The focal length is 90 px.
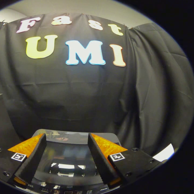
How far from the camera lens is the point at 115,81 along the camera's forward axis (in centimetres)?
68.8

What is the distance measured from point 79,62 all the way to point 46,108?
1.458 ft

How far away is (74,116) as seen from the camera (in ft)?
2.06

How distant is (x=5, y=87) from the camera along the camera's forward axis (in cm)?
37.3

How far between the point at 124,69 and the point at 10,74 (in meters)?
0.93

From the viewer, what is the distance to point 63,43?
0.49 metres

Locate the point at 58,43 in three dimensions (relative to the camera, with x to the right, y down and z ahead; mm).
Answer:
(-240, -466, 478)

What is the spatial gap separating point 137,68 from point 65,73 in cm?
62.8

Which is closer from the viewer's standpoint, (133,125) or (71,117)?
(71,117)

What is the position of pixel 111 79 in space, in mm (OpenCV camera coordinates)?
(120, -158, 669)

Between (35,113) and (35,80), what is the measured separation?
288mm

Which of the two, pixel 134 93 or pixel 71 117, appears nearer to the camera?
pixel 71 117

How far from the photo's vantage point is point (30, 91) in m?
0.48

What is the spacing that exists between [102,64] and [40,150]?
664 millimetres

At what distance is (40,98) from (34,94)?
57 mm

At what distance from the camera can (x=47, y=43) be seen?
1.470 feet

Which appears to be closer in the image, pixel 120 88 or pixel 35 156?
pixel 35 156

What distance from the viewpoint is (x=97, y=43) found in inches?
22.42

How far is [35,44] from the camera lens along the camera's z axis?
16.21 inches

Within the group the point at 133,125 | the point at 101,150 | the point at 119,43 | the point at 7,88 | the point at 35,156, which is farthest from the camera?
the point at 133,125

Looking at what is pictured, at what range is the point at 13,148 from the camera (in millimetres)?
46

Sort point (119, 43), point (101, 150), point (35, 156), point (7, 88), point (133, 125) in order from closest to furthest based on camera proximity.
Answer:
1. point (35, 156)
2. point (101, 150)
3. point (7, 88)
4. point (119, 43)
5. point (133, 125)

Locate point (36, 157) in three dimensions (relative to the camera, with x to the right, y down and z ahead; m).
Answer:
(-0.062, 0.086, 0.058)
